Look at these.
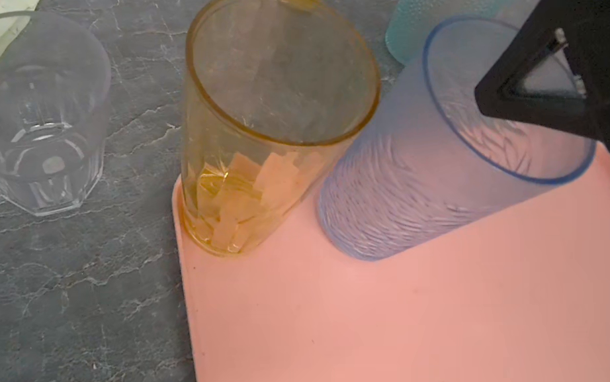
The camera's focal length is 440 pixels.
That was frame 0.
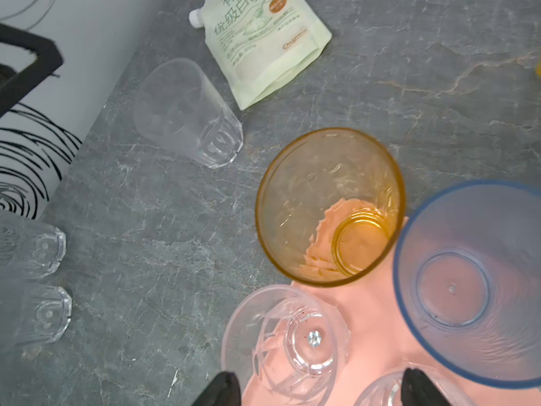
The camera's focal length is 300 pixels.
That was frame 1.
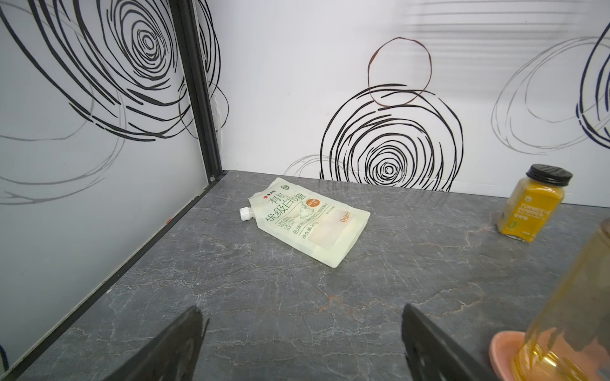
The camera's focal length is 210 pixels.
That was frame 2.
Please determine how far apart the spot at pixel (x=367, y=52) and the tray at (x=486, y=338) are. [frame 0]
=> The vector from the spot at pixel (x=367, y=52) to the tray at (x=486, y=338) has a length of 209 mm.
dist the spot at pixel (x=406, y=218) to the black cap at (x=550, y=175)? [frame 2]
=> The spot at pixel (x=406, y=218) and the black cap at (x=550, y=175) sit about 188 mm from each other.
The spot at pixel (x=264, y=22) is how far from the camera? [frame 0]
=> The photo places the spot at pixel (x=264, y=22) at a depth of 205 mm.
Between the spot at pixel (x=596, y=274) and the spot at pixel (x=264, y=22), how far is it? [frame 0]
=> The real-world distance between the spot at pixel (x=264, y=22) and the spot at pixel (x=596, y=274) is approximately 316 mm.
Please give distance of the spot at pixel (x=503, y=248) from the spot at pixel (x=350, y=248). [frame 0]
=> The actual distance between the spot at pixel (x=503, y=248) and the spot at pixel (x=350, y=248) is close to 127 mm.
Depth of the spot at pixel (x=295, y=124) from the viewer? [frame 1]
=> The camera's distance to the spot at pixel (x=295, y=124) comes out to 354 mm.
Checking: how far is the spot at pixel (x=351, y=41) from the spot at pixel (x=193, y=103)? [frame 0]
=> Measured point to point, the spot at pixel (x=351, y=41) and the spot at pixel (x=193, y=103) are 79 mm apart.
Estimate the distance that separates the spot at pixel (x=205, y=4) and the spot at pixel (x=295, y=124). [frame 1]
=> The straight-line distance between the spot at pixel (x=205, y=4) and the spot at pixel (x=295, y=124) is 230 mm.
